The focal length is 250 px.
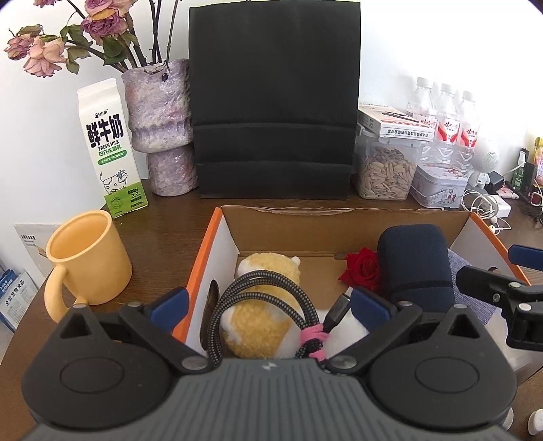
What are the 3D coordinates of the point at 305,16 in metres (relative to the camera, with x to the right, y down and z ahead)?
(0.050, -0.293, 0.261)

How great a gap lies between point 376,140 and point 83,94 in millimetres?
466

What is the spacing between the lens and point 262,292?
0.18m

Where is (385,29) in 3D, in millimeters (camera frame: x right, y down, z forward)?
(216, -369, 328)

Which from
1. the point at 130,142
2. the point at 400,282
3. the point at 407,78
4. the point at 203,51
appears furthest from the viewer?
the point at 407,78

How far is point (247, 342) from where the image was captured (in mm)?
170

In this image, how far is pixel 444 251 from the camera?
199 mm

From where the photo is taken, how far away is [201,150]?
0.39m

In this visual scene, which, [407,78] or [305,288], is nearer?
[305,288]

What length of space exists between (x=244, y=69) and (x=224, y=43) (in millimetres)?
51

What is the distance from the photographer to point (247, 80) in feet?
1.06

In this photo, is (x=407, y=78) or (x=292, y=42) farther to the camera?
(x=407, y=78)

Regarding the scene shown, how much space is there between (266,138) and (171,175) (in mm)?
180

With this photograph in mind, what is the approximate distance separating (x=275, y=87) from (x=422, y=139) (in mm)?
229

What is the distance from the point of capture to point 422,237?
21.2 cm

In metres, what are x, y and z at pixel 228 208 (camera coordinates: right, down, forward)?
(-0.045, -0.019, 0.270)

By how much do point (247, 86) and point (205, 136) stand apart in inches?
4.09

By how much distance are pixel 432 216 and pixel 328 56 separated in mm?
256

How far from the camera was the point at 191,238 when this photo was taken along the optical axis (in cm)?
34.1

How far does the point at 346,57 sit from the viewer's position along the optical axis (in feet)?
0.94

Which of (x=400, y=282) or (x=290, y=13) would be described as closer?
(x=400, y=282)

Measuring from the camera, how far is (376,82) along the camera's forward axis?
1.298 feet

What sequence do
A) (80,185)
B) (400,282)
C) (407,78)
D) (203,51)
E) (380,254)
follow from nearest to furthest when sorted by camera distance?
(400,282)
(380,254)
(203,51)
(407,78)
(80,185)
